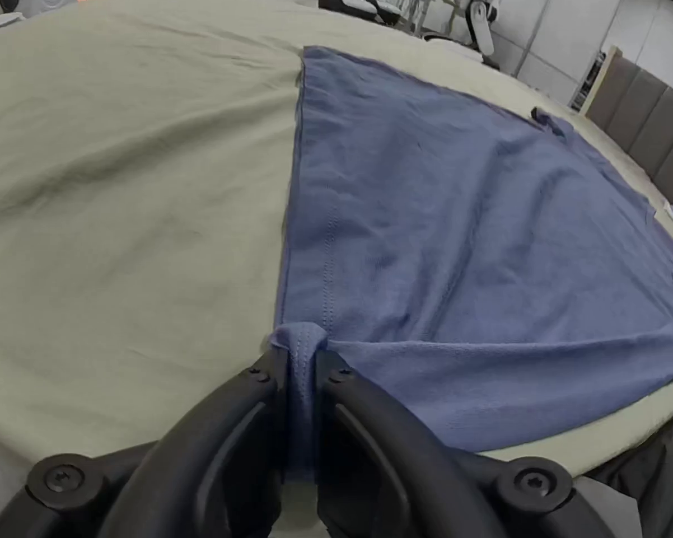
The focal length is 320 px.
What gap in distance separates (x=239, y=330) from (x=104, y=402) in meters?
0.057

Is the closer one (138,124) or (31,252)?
(31,252)

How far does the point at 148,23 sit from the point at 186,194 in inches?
18.37

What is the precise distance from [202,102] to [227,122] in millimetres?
40

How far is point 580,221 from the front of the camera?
24.4 cm

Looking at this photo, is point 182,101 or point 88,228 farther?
point 182,101

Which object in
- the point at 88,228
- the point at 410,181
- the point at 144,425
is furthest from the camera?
the point at 410,181

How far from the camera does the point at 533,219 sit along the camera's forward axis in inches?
8.64

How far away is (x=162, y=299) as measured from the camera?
112 millimetres

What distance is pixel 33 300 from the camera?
8.7cm

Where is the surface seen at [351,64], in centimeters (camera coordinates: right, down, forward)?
(2.4, -24.9, 33.6)

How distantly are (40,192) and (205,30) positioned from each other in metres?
0.402

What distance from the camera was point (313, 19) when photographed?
0.580 m

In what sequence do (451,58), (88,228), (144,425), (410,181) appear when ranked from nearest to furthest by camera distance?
1. (144,425)
2. (88,228)
3. (410,181)
4. (451,58)

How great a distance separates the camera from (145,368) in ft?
0.311

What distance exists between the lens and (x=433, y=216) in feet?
0.599

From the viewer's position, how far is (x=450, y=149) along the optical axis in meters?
0.246

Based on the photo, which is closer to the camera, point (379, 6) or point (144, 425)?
point (144, 425)

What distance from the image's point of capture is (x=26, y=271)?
0.091 metres

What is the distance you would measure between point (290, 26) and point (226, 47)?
25.4 centimetres

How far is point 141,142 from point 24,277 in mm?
111

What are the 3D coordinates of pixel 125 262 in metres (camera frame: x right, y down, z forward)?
(-0.088, 0.000, 0.114)

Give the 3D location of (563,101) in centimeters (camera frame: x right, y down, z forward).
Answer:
(216.1, -141.5, 218.7)
